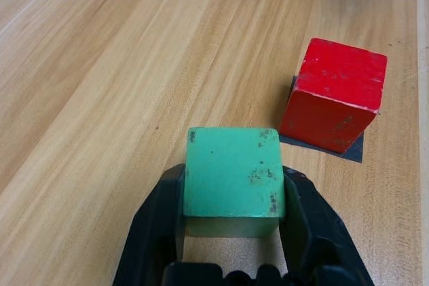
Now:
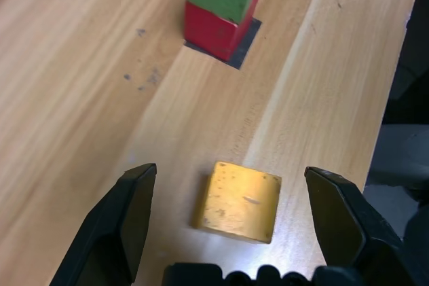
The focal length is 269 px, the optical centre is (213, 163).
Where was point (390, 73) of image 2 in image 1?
out of view
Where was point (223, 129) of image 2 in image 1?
[372, 260]
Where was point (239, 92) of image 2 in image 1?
[374, 196]
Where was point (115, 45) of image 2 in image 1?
hidden
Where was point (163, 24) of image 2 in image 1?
[245, 118]
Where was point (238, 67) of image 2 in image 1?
[359, 160]
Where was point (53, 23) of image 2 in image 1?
[109, 140]
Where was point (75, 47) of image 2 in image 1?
[140, 167]
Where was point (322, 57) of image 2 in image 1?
out of view
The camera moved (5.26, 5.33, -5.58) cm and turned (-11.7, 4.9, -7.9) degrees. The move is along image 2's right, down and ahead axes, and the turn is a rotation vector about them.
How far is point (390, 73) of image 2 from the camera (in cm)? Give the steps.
Match in image 1: out of view, so can't triangulate
Estimated depth ≈ 22.7 cm
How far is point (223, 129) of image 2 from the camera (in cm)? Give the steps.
Match in image 1: (372, 260)
Lens distortion: small
Corrected for the turn = (372, 260) rotated by (11.7, -4.9, 7.9) degrees = (325, 216)
Parallax in x = 325 - 223 = 102 px
Pixels from centre = 325 - 213 = 112 px
Depth = (focal length × move right - pixels from centre × move ahead) / parallax = (269 × 5.26 - 112 × (-5.58)) / 102 = (1414.94 - (-624.96)) / 102 = 2039.9 / 102 = 20.0 cm
